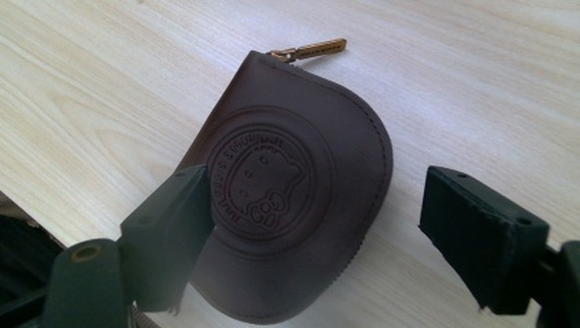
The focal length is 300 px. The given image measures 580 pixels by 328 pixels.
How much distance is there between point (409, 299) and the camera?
0.451ft

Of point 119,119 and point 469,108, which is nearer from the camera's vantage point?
point 469,108

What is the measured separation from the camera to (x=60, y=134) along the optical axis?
0.597 ft

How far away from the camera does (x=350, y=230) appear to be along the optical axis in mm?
118

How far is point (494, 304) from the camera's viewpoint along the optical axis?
0.225 ft

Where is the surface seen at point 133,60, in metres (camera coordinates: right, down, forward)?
(-0.091, -0.060, 0.172)

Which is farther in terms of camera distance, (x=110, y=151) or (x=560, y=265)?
(x=110, y=151)

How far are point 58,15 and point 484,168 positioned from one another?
0.26 meters

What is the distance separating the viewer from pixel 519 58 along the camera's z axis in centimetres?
12.9

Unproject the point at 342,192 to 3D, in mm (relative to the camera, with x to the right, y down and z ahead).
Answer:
(21, 11, 119)

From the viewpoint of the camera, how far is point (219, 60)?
0.16 m

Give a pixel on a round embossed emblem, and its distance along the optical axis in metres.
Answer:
(264, 178), 0.126 metres

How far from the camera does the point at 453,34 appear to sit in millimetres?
135

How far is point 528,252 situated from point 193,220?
0.08 meters

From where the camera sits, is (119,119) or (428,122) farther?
(119,119)

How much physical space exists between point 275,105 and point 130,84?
0.328 ft

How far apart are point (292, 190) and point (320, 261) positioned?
3.1 centimetres

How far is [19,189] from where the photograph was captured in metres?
0.19

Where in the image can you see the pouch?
[294,198]
